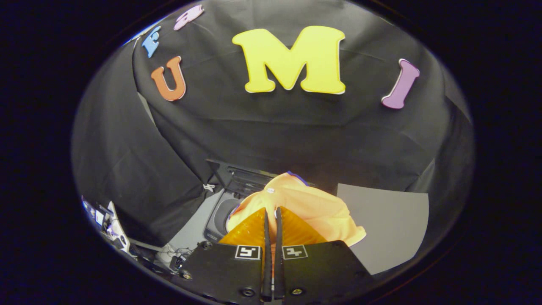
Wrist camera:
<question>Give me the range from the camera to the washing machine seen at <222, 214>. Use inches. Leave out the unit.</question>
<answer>20.2</answer>
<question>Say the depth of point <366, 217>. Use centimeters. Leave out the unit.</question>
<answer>22.6</answer>
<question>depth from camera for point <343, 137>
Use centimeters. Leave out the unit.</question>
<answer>57.1</answer>
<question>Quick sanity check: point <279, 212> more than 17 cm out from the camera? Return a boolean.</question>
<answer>False</answer>
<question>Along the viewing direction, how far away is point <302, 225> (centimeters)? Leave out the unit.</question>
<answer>10.2</answer>
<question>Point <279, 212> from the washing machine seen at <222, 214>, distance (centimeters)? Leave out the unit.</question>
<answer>50.7</answer>
